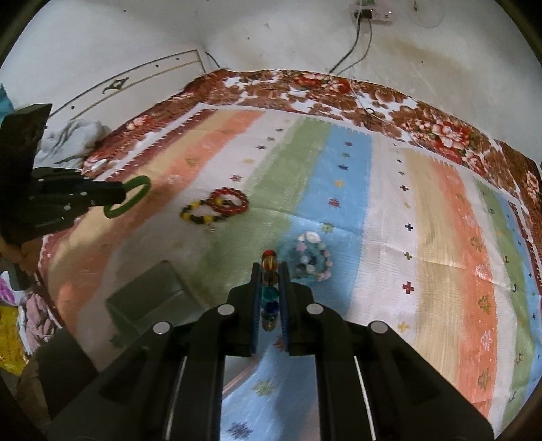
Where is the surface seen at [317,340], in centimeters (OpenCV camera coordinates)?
(1.7, 4.5, 6.7)

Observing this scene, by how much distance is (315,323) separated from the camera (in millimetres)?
72

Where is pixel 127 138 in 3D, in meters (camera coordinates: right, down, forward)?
(-0.515, -0.291, 0.571)

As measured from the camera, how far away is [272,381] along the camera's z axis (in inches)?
6.80

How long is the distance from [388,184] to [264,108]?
0.493 metres

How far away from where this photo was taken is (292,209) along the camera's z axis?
0.341 m

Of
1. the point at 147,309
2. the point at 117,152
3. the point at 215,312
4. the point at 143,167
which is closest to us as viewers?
the point at 215,312

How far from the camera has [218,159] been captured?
44.5 cm

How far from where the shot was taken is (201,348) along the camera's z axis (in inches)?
2.26

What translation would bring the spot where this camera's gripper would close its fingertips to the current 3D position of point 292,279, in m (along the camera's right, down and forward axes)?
(0.026, 0.041, 0.131)

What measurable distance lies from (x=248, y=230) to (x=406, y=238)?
261 millimetres

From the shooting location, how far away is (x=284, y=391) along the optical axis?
0.535 ft

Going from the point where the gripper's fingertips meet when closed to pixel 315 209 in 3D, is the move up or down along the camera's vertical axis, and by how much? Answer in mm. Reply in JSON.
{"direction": "up", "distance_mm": 53}

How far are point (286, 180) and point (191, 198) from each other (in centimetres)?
18.1

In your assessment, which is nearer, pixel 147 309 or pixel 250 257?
pixel 147 309

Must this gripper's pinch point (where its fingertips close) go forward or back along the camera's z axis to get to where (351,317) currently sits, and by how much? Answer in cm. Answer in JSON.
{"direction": "forward", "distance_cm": 9.2}

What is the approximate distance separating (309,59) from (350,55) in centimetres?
20.8

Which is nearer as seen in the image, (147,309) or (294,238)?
(147,309)

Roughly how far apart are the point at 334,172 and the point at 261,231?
209 mm

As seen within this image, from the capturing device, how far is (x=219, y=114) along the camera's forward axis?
64.1 cm

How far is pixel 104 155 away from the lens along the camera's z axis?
1.639ft

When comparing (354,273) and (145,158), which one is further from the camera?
(145,158)

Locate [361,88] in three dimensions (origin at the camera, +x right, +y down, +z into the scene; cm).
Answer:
(40.1, -58.2, 72.3)

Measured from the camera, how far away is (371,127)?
577 mm

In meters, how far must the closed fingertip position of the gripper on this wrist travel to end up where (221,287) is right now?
0.149

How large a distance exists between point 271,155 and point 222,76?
0.804 m

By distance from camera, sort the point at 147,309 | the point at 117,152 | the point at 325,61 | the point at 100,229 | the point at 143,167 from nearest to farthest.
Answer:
the point at 147,309 → the point at 100,229 → the point at 143,167 → the point at 117,152 → the point at 325,61
